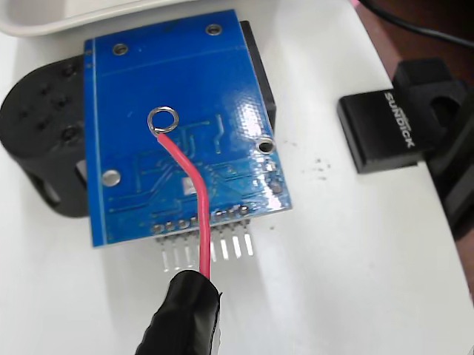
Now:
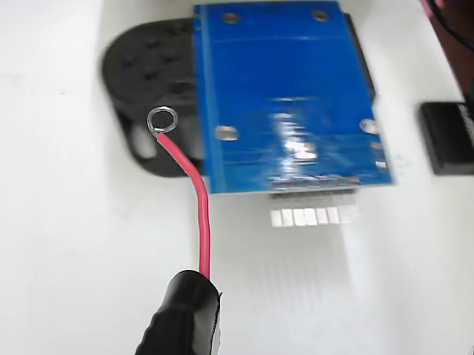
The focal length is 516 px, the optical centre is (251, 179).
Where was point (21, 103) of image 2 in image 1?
out of view
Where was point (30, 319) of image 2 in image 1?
out of view
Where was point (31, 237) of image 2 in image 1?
out of view
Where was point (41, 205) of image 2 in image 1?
out of view
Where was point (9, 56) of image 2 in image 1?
out of view
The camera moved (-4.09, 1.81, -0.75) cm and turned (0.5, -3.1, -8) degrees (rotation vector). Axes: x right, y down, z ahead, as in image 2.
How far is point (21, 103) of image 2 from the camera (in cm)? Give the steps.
Match in image 1: out of view, so can't triangulate
Estimated depth ≈ 33.5 cm
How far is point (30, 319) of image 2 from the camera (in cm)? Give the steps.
Match in image 1: out of view, so can't triangulate
Estimated depth ≈ 26.3 cm
